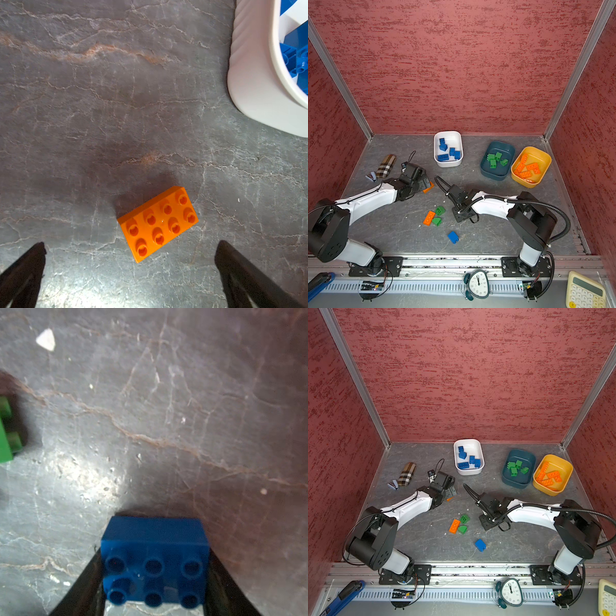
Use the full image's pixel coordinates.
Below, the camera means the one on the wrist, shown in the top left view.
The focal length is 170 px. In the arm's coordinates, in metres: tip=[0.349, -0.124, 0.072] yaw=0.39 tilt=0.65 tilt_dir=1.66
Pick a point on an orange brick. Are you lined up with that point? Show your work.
Orange brick: at (157, 224)
Spot straight below the gripper: (113, 224)
Error right in the picture ≈ 0.034 m
Error up in the picture ≈ 0.003 m
Picture right, in the arm's axes = (cos(yaw), sin(yaw)) = (cos(0.39), sin(0.39)) = (0.925, 0.380)
Picture up, in the arm's axes = (-sin(yaw), cos(yaw)) = (-0.380, 0.925)
Move = error right · picture right + error up · picture up = 0.034 · (0.925, 0.380) + 0.003 · (-0.380, 0.925) = (0.030, 0.016) m
Goal = tip + move = (0.349, -0.124) + (0.030, 0.016) = (0.379, -0.108) m
Length of the move = √(0.030² + 0.016²) = 0.034 m
Lined up (within 0.02 m)? 0.034 ≥ 0.02, so no
